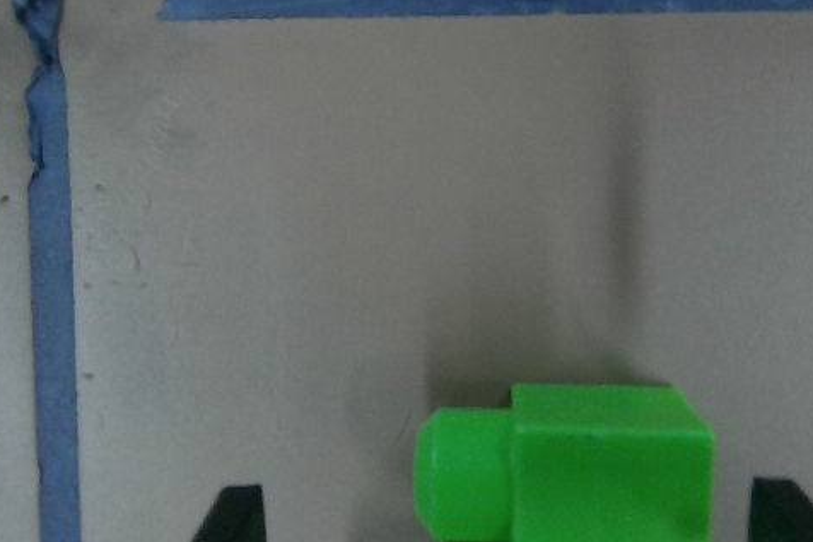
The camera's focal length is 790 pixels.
the green block located at column 586, row 477 range from camera (meters): 0.151
claw alignment to the green block located at column 586, row 477 (meters): 0.015 to the right / 0.008 up
